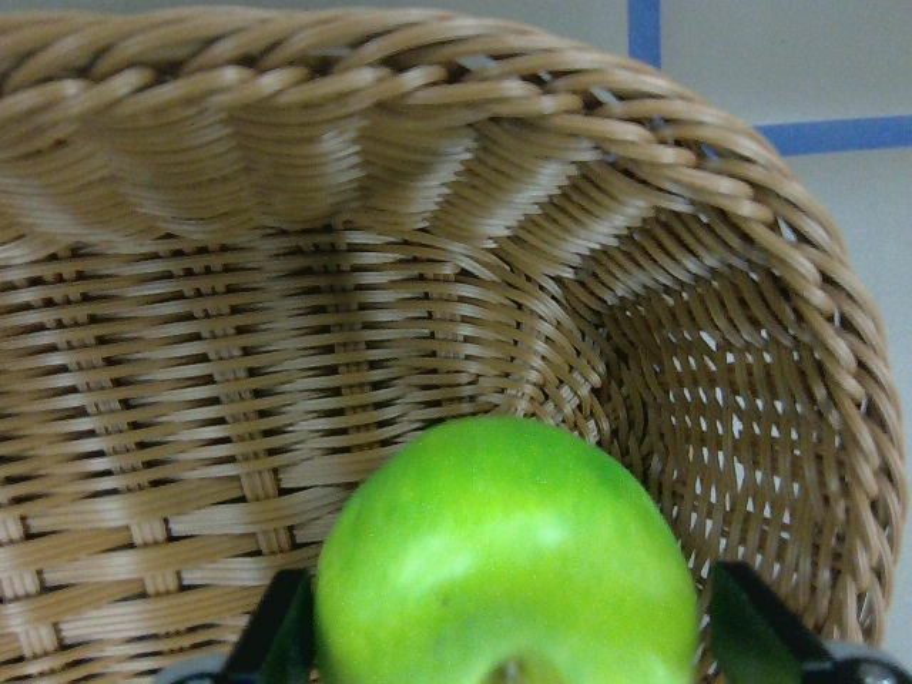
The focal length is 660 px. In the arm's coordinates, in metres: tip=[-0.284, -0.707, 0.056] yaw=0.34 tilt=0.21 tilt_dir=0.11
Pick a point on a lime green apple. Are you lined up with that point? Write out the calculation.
Lime green apple: at (502, 555)
Going straight down, the gripper lands at: (507, 580)
Gap right in the picture ≈ -0.008 m
Gap up in the picture ≈ 0.021 m
Picture right, in the arm's axes = (cos(yaw), sin(yaw)) = (cos(0.34), sin(0.34)) = (0.943, 0.333)
Picture up, in the arm's axes = (-sin(yaw), cos(yaw)) = (-0.333, 0.943)
Move = gap right × picture right + gap up × picture up = -0.008 × (0.943, 0.333) + 0.021 × (-0.333, 0.943) = (-0.015, 0.017) m
Target = tip + move = (-0.284, -0.707) + (-0.015, 0.017) = (-0.299, -0.690) m
Distance to move = √((-0.015)² + 0.017²) = 0.023 m
Lined up (within 0.02 m)? 0.023 ≥ 0.02, so no
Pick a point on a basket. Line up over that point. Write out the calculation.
Basket: at (302, 238)
Going straight down, the gripper lands at: (507, 580)
Gap right in the picture ≈ -0.045 m
Gap up in the picture ≈ 0.083 m
Picture right, in the arm's axes = (cos(yaw), sin(yaw)) = (cos(0.34), sin(0.34)) = (0.943, 0.333)
Picture up, in the arm's axes = (-sin(yaw), cos(yaw)) = (-0.333, 0.943)
Move = gap right × picture right + gap up × picture up = -0.045 × (0.943, 0.333) + 0.083 × (-0.333, 0.943) = (-0.070, 0.063) m
Target = tip + move = (-0.284, -0.707) + (-0.070, 0.063) = (-0.354, -0.644) m
Distance to move = √((-0.070)² + 0.063²) = 0.094 m
Lined up before moving (within 0.02 m)? 0.094 ≥ 0.02, so no
